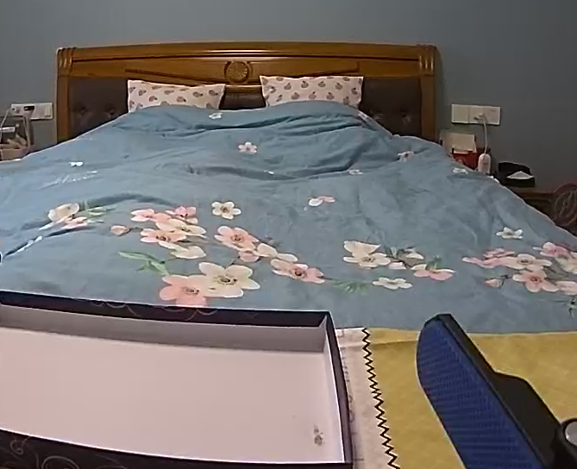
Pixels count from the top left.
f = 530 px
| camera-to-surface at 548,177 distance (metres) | 2.48 |
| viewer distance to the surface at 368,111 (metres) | 2.26 |
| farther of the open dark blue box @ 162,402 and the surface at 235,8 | surface at 235,8 |
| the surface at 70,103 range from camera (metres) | 2.35 |
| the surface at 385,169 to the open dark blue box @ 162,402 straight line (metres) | 1.41 |
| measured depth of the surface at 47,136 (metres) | 2.49 |
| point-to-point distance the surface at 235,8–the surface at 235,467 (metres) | 2.37 |
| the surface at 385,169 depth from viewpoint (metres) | 1.67 |
